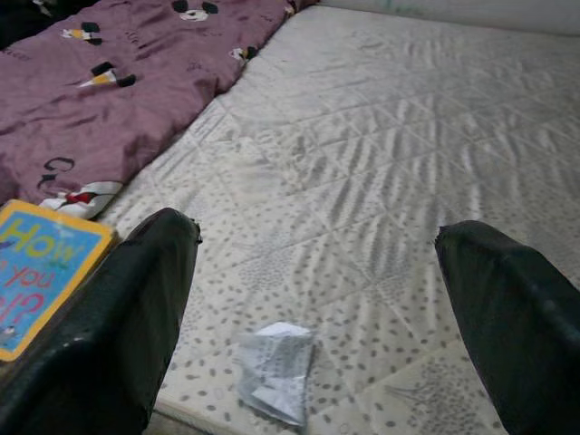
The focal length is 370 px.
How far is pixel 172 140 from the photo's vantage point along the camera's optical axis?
0.677m

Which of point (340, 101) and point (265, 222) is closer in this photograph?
point (265, 222)

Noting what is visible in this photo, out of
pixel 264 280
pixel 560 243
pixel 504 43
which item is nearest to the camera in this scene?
pixel 264 280

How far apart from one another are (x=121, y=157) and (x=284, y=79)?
0.441 meters

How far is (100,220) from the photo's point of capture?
1.746 ft

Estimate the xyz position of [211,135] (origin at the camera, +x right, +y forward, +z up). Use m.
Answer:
(-0.146, 0.694, 0.150)

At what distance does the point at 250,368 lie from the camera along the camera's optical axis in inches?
14.29

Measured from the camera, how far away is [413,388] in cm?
37.4

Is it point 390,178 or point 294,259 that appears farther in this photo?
point 390,178

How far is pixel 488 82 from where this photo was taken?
0.889 meters

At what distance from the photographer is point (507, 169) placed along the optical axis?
2.117 feet

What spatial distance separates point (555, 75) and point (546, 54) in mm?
135

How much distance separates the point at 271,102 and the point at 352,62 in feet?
0.970

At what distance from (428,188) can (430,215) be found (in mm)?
65

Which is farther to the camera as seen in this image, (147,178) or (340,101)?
(340,101)

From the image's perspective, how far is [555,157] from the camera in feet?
2.220

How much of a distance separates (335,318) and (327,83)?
0.599 metres

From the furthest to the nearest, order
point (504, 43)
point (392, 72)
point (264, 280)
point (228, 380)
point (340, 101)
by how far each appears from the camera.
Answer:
point (504, 43) → point (392, 72) → point (340, 101) → point (264, 280) → point (228, 380)

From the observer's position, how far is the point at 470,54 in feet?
3.287

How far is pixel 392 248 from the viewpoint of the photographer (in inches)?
19.87

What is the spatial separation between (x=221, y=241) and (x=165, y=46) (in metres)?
0.671

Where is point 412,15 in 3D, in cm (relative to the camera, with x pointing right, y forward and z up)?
(40.6, 121.6, 65.9)

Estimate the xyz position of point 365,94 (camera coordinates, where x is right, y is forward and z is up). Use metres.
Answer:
(0.168, 0.820, 0.268)
